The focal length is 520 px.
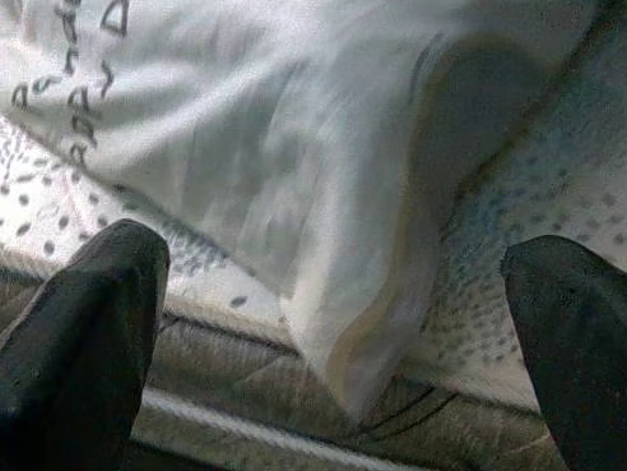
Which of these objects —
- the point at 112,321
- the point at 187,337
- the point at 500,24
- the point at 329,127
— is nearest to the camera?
the point at 112,321

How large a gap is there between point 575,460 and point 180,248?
227mm

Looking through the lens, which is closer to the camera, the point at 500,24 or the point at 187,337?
the point at 500,24

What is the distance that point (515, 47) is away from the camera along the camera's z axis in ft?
0.780

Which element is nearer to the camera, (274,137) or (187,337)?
(274,137)

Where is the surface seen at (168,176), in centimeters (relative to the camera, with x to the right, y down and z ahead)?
(-6.9, -2.8, 24.8)

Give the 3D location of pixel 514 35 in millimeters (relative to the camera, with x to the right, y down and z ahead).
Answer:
(88, -88, 232)

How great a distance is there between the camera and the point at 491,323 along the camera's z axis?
26.3 cm

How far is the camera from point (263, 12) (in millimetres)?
199

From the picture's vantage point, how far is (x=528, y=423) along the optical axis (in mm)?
240

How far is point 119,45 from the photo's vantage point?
0.240 m

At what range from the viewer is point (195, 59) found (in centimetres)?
21.5

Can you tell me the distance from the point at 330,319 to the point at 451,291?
91 millimetres

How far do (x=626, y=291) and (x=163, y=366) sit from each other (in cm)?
23.8

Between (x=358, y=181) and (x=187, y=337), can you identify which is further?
(x=187, y=337)

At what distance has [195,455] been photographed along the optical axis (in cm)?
35.4

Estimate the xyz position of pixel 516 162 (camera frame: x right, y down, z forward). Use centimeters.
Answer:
(13.0, -4.7, 33.8)

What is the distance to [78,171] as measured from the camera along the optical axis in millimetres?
305

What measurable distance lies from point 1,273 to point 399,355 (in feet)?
0.679

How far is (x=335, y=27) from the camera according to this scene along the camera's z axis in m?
0.190

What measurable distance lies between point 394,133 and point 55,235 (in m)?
0.194

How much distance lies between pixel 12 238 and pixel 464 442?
254 millimetres

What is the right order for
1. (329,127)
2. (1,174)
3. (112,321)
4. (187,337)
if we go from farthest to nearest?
1. (1,174)
2. (187,337)
3. (329,127)
4. (112,321)
